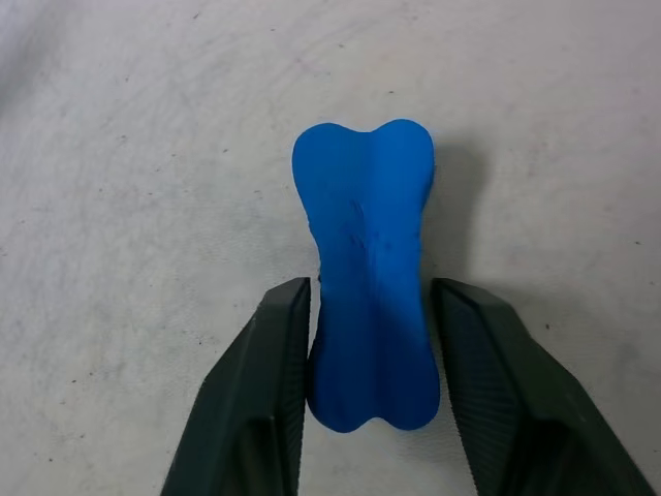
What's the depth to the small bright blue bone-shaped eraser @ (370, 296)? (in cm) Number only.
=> 9.0
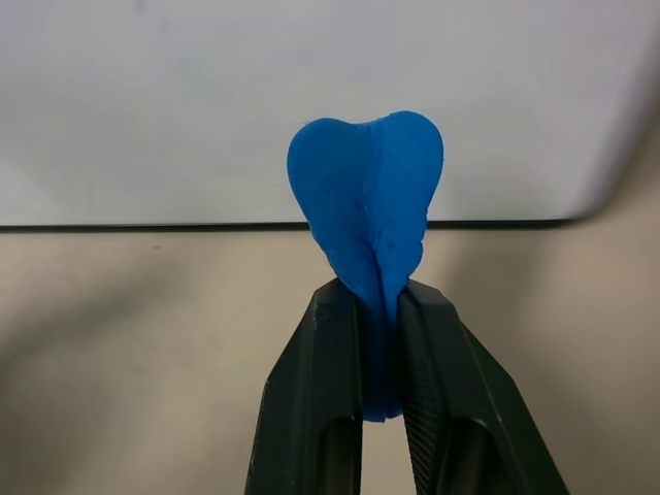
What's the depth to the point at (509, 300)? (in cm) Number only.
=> 14.8
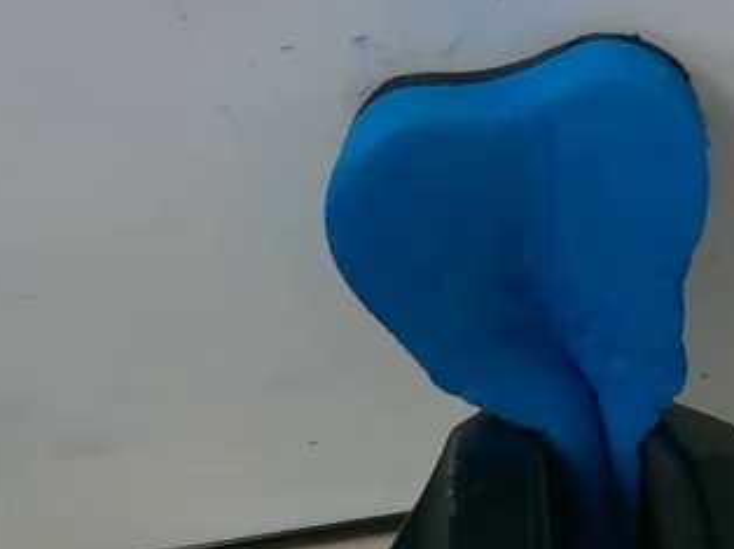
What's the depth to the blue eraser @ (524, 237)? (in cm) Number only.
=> 8.1
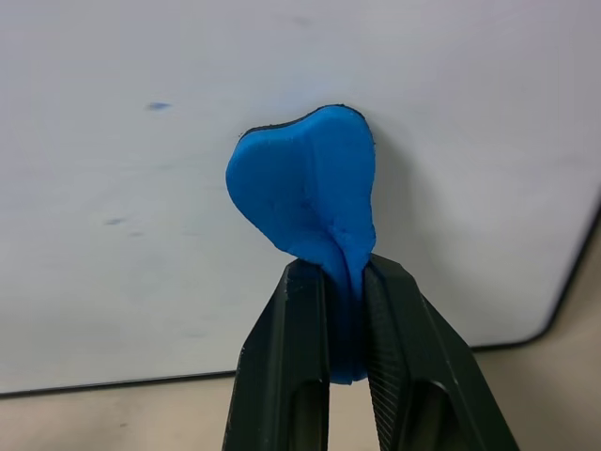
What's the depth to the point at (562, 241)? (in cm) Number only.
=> 11.1
